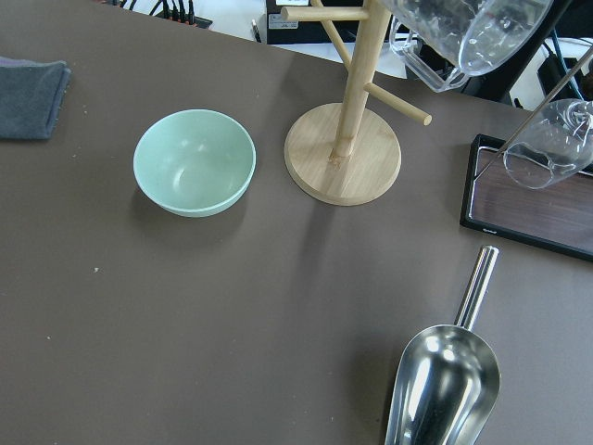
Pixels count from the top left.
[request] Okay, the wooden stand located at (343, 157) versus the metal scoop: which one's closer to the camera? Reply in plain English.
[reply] The closer one is the metal scoop.
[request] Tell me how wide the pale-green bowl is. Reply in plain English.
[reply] Maybe 13.3 centimeters.
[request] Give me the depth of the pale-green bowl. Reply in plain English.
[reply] I'd estimate 52.5 centimeters.
